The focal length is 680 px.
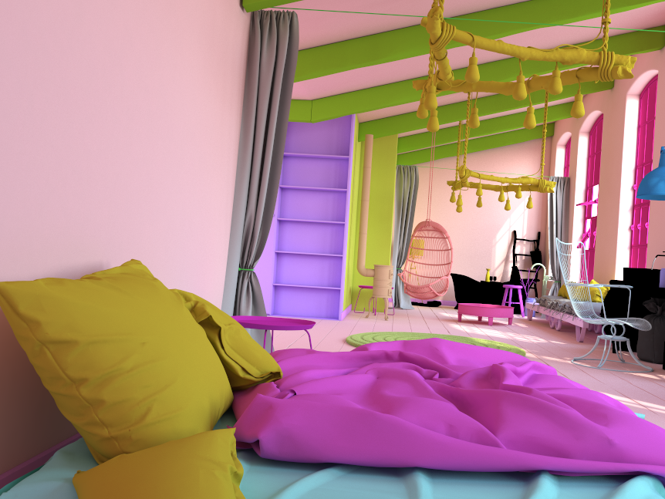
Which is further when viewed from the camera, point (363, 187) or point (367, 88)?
point (363, 187)

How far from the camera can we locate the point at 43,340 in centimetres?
196

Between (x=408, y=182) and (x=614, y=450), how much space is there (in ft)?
36.8

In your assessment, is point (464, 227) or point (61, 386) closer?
point (61, 386)

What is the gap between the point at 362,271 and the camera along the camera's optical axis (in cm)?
1044

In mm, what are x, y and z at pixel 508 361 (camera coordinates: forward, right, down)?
(3572, 930, 590)

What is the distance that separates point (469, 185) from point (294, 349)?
26.0 feet

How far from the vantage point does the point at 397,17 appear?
6.56 m

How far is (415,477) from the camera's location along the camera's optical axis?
204 centimetres

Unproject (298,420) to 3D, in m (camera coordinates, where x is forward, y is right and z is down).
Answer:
(2.12, -0.11, 0.53)

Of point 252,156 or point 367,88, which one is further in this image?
point 367,88

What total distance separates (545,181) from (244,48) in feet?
20.9

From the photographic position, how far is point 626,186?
32.7ft

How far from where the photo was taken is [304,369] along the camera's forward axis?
3.03 metres

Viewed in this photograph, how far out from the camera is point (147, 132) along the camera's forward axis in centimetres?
335

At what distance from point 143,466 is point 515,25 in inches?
243

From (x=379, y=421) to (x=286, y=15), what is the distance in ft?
13.1

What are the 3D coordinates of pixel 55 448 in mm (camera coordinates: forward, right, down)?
(2595, -1039, 747)

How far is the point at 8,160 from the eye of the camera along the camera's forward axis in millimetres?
2195

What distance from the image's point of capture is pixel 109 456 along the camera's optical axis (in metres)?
2.03

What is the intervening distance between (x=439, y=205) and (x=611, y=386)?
9.84 metres

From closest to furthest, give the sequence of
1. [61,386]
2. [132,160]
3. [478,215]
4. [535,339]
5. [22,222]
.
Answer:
[61,386] → [22,222] → [132,160] → [535,339] → [478,215]

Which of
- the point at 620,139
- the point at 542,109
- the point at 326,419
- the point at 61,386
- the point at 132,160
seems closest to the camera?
the point at 61,386
